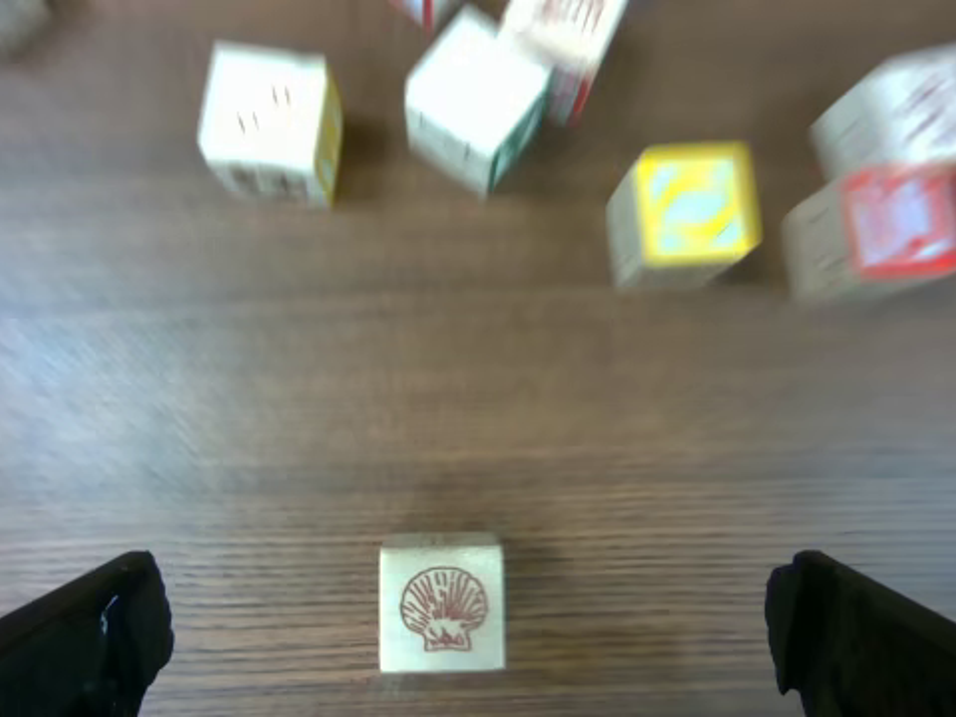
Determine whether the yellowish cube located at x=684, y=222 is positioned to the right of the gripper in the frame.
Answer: yes
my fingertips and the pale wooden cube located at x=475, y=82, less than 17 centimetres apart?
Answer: yes
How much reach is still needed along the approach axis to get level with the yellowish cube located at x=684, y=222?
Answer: approximately 9.9 centimetres
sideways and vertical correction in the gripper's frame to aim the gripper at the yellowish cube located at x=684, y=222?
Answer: 5.5 centimetres right, then 3.0 centimetres up
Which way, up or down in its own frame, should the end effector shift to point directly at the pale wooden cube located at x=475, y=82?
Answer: up
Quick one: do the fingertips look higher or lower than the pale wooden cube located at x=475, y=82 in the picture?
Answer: lower
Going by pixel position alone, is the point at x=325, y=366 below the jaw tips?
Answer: no
